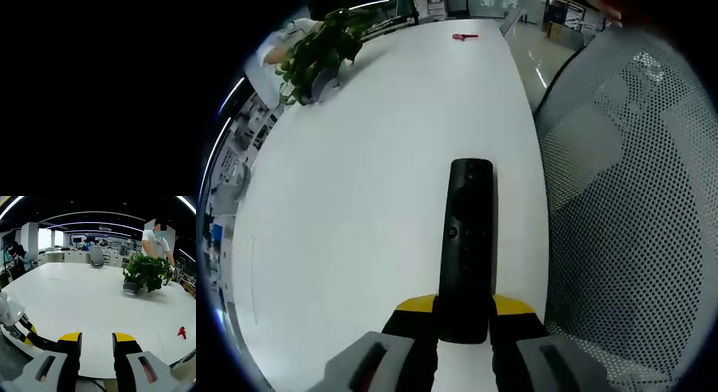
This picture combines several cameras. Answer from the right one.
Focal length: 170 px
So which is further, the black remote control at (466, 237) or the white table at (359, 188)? the white table
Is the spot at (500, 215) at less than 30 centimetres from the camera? yes
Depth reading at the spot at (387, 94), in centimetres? 22.7 centimetres
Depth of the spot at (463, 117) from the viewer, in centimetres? 18.7 centimetres
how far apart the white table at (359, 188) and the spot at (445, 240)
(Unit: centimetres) 12.0 centimetres
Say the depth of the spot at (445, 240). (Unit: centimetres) 11.9 centimetres
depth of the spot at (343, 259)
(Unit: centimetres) 13.6 centimetres
